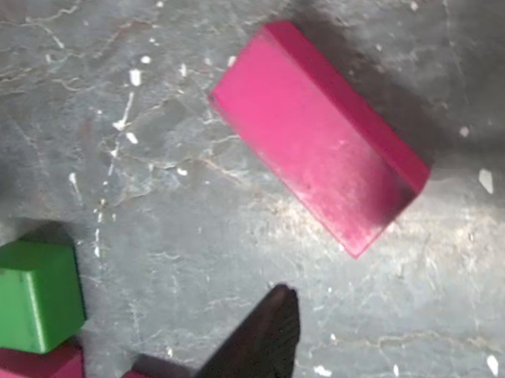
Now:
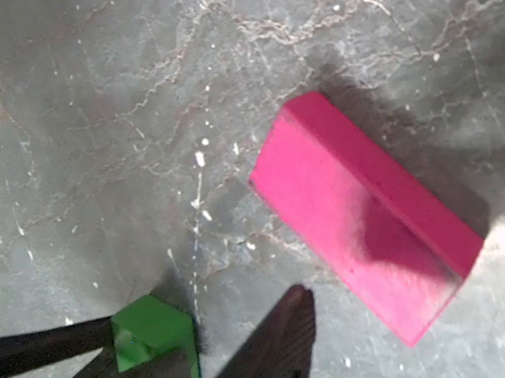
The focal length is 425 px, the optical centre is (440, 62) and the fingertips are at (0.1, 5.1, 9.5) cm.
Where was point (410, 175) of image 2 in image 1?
[372, 109]
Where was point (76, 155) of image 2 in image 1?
out of view
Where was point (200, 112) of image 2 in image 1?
[145, 28]
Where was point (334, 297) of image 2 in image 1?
[268, 224]
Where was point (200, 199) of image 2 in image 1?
[127, 120]
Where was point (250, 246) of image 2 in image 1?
[181, 172]
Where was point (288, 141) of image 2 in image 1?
[266, 60]
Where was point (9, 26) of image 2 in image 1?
out of view
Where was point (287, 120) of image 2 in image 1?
[268, 40]
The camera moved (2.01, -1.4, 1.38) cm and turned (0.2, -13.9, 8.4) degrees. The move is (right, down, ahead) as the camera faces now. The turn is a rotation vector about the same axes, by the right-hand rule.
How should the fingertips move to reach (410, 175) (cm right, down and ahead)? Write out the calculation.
In image 1: (372, 109)
Lens distortion: small
With the camera's turn undone = (372, 109) rotated by (-0.2, 13.9, -8.4) degrees = (483, 112)
Shift in x = 483 − 410 = 73 px
Pixels from centre = 483 − 440 = 43 px
Depth = (focal length × move right − pixels from centre × move ahead) ÷ shift = (425 × 2.01 − 43 × 1.38) ÷ 73 = (854.25 − 59.34) ÷ 73 = 794.91 ÷ 73 = 10.9 cm
Right of the camera ≈ -0.8 cm
Down from the camera ≈ 2.7 cm
From the fingertips = (right, down, depth) − fingertips = (-0.8, 2.7, 10.9) − (0.1, 5.1, 9.5) = (-0.9, -2.4, 1.4) cm
Between the fingers? no
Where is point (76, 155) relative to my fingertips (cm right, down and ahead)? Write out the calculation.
In image 1: out of view, so can't triangulate
Depth by eye ≈ 17.8 cm
Right of the camera ≈ -15.3 cm
Down from the camera ≈ 3.7 cm
From the fingertips = (right, down, depth) − fingertips = (-15.3, 3.7, 17.8) − (0.1, 5.1, 9.5) = (-15.4, -1.4, 8.3) cm
Between the fingers? no
